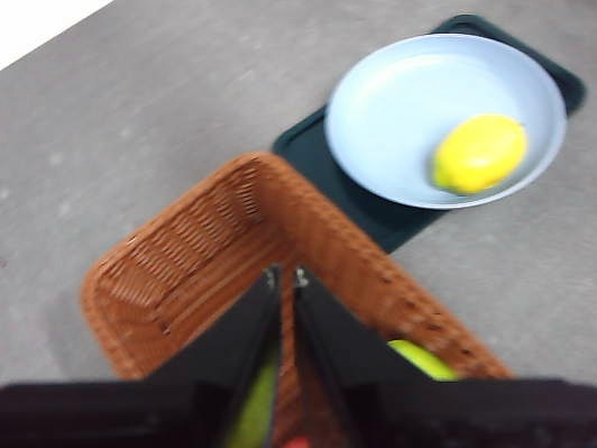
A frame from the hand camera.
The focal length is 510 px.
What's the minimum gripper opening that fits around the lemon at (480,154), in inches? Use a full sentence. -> A gripper closing on the lemon at (480,154) needs an opening of about 3.0 in.
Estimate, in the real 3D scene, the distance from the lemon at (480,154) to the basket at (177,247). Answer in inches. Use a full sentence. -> A straight line from the lemon at (480,154) to the basket at (177,247) would be 10.3 in long.
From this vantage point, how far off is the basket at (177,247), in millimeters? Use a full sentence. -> The basket at (177,247) appears at a camera distance of 437 mm.
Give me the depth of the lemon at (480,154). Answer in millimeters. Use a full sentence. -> The lemon at (480,154) lies at roughly 407 mm from the camera.
